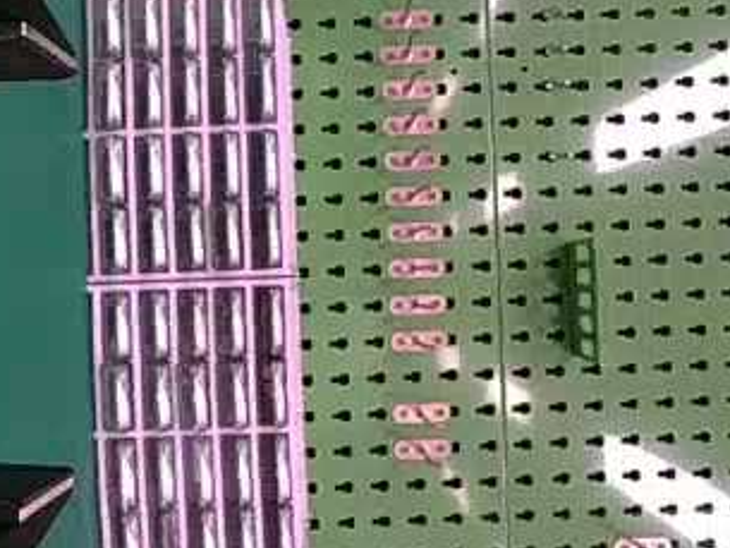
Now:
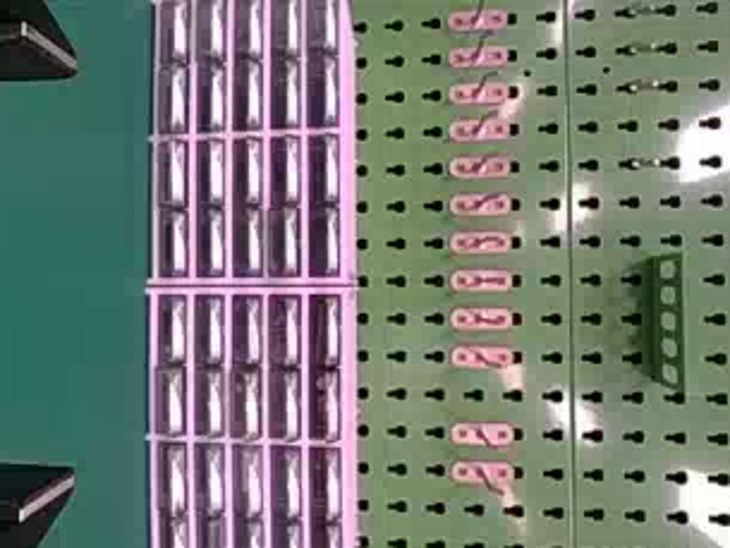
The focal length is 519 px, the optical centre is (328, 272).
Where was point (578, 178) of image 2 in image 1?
[502, 170]
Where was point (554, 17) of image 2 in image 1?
[476, 19]
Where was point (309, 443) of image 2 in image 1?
[259, 431]
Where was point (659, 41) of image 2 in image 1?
[570, 43]
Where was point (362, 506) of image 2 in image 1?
[311, 489]
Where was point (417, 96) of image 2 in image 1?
[351, 92]
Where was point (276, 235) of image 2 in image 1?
[218, 230]
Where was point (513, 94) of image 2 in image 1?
[441, 91]
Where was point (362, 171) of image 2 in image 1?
[300, 165]
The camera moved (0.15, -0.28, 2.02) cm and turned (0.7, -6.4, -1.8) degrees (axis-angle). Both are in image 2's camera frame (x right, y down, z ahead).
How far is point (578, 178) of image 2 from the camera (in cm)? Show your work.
In image 1: (502, 170)
Lens distortion: small
Without the rotation = (502, 170) rotated by (-0.7, 6.4, 1.8) degrees = (572, 179)
Parallax in x = 572 - 578 = -6 px, too small to triangulate
Depth: about 66.7 cm
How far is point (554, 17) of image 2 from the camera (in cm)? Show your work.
In image 1: (476, 19)
Lens distortion: small
Without the rotation = (476, 19) rotated by (-0.7, 6.4, 1.8) degrees = (548, 23)
Parallax in x = 548 - 554 = -6 px, too small to triangulate
Depth: about 68.8 cm
